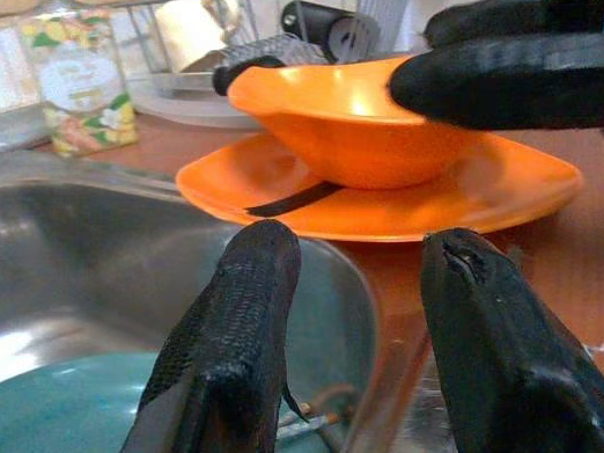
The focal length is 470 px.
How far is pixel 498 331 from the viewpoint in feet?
0.218

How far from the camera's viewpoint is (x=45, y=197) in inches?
14.24

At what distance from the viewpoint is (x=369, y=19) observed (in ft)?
1.887

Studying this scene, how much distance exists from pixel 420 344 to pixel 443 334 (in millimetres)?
103

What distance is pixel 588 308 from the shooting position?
197mm

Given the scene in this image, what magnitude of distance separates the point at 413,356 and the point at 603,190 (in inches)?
7.54

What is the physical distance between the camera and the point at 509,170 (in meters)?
0.286

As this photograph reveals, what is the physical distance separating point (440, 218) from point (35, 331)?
1.110ft

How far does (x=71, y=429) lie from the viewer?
283 mm

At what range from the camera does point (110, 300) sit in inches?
15.25

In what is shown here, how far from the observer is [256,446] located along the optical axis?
6.6 cm

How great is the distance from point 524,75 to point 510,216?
0.098m

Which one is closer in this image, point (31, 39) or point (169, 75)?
point (31, 39)

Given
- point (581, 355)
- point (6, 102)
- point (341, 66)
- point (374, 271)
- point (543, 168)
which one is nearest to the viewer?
point (581, 355)

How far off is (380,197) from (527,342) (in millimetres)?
207

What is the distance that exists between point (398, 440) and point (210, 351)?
4.30 inches

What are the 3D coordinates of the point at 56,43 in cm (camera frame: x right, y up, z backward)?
(-19.8, 14.7, -37.5)

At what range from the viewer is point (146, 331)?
0.378 metres

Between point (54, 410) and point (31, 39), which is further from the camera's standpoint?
point (31, 39)

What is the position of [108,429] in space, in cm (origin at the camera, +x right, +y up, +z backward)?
(-11.6, -12.2, -28.8)

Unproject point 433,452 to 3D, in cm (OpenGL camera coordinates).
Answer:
(4.0, -6.9, -14.4)

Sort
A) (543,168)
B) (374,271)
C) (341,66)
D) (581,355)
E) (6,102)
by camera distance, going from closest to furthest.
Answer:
(581,355) → (374,271) → (543,168) → (341,66) → (6,102)
